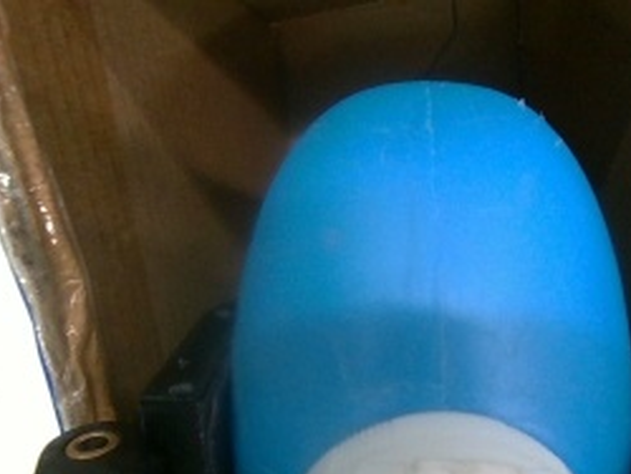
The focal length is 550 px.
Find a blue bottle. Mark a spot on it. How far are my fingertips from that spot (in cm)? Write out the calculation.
Where the fingertips would meet: pixel (402, 340), depth ≈ 11.4 cm
Blue bottle: pixel (432, 296), depth ≈ 7.0 cm
Forward = object depth - fingertip depth = 7.0 - 11.4 = -4.4 cm
Right of the fingertips ≈ 0.0 cm
Down from the fingertips ≈ -0.8 cm
Distance = sqrt(forward^2 + right^2 + down^2) = sqrt((-4.4)^2 + 0.0^2 + (-0.8)^2) = 4.5 cm
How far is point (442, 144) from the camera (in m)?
0.076
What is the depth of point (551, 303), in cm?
7.3
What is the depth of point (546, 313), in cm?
7.2
